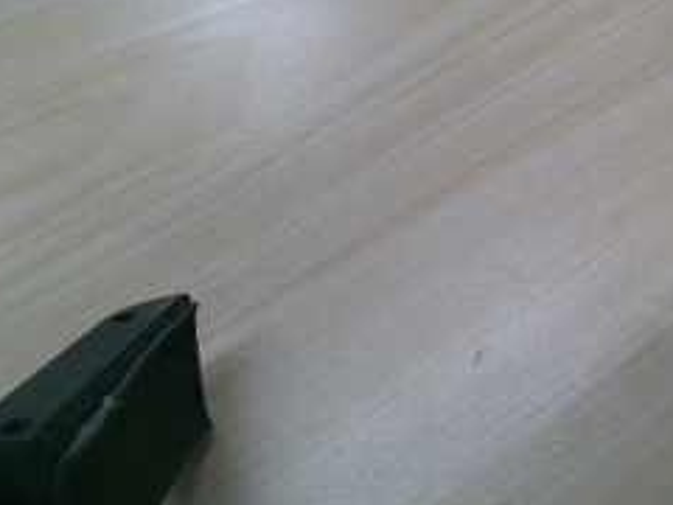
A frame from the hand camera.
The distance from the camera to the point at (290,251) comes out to 12 centimetres.
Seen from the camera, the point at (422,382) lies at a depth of 11 centimetres.
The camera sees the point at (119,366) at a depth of 7 centimetres.
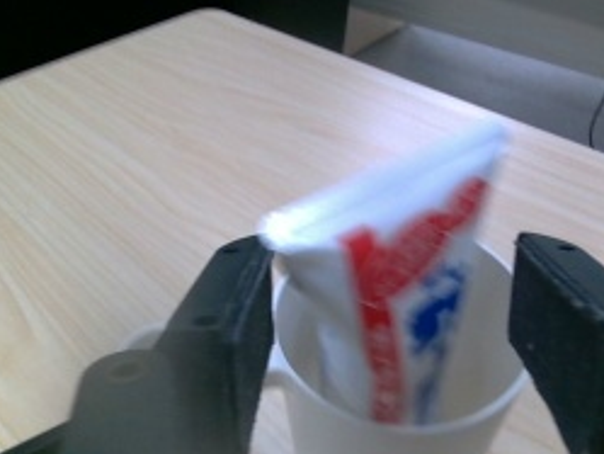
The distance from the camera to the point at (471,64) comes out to 157 centimetres.
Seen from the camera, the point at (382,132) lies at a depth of 39 centimetres.
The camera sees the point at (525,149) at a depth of 37 centimetres.
